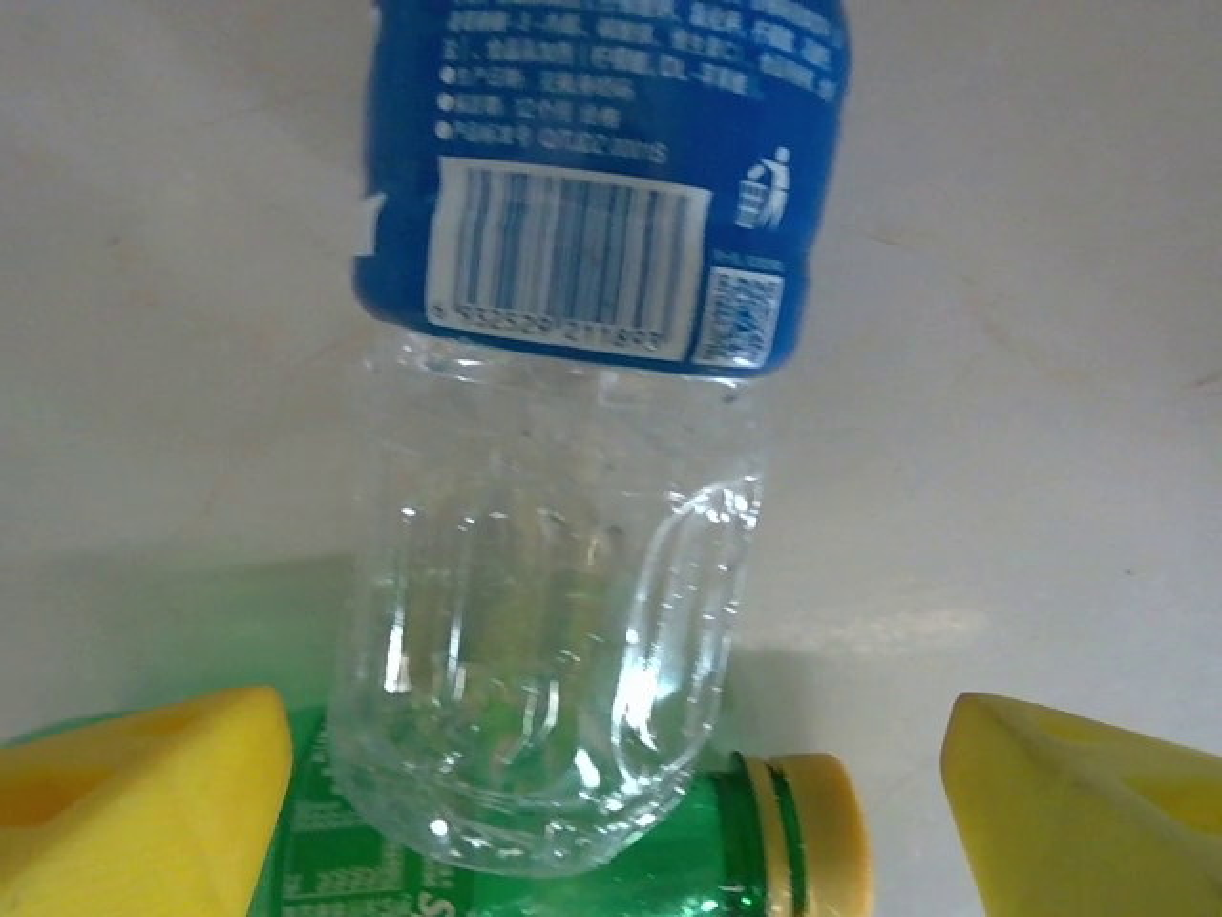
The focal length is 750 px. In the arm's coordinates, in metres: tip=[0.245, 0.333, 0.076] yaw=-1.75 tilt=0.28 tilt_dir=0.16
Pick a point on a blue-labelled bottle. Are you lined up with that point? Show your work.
Blue-labelled bottle: pixel (600, 170)
Going straight down, the gripper lands at: (640, 593)
Error right in the picture ~ -0.002 m
Error up in the picture ~ 0.065 m
Picture right, in the arm's axes = (cos(yaw), sin(yaw)) = (cos(-1.75), sin(-1.75)) = (-0.178, -0.984)
Picture up, in the arm's axes = (-sin(yaw), cos(yaw)) = (0.984, -0.178)
Move = error right * picture right + error up * picture up = -0.002 * (-0.178, -0.984) + 0.065 * (0.984, -0.178) = (0.064, -0.010) m
New position = tip + move = (0.245, 0.333) + (0.064, -0.010) = (0.309, 0.323) m
Length of the move = sqrt(0.064**2 + (-0.010)**2) = 0.065 m
Lined up (within 0.02 m)? 0.065 >= 0.02, so no
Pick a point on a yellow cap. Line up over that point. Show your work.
Yellow cap: pixel (833, 841)
Going straight down, the gripper lands at: (640, 593)
Error right in the picture ~ 0.034 m
Error up in the picture ~ -0.037 m
Picture right, in the arm's axes = (cos(yaw), sin(yaw)) = (cos(-1.75), sin(-1.75)) = (-0.178, -0.984)
Picture up, in the arm's axes = (-sin(yaw), cos(yaw)) = (0.984, -0.178)
Move = error right * picture right + error up * picture up = 0.034 * (-0.178, -0.984) + (-0.037) * (0.984, -0.178) = (-0.042, -0.027) m
New position = tip + move = (0.245, 0.333) + (-0.042, -0.027) = (0.203, 0.306) m
Length of the move = sqrt((-0.042)**2 + (-0.027)**2) = 0.050 m
Lined up already (within 0.02 m)? 0.050 >= 0.02, so no
